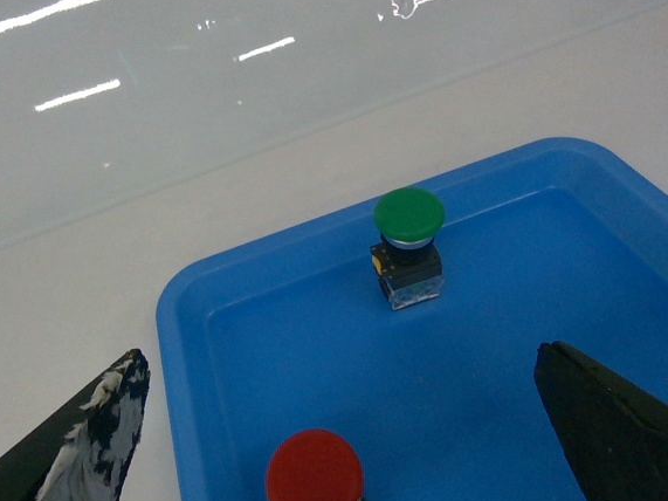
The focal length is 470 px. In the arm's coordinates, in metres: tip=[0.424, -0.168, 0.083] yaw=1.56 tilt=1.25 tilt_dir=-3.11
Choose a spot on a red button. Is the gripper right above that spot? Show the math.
Red button: pixel (315, 474)
Spot straight below the gripper: (363, 482)
Error right in the image ≈ -0.018 m
Error up in the image ≈ 0.004 m
Image right, in the arm's axes = (cos(yaw), sin(yaw)) = (cos(1.56), sin(1.56)) = (0.011, 1.000)
Image up, in the arm's axes = (-sin(yaw), cos(yaw)) = (-1.000, 0.011)
Move = error right × image right + error up × image up = -0.018 × (0.011, 1.000) + 0.004 × (-1.000, 0.011) = (-0.004, -0.018) m
New position = tip + move = (0.424, -0.168) + (-0.004, -0.018) = (0.420, -0.186) m
Length of the move = √((-0.004)² + (-0.018)²) = 0.018 m
Lined up (within 0.02 m)? 0.018 < 0.02, so yes
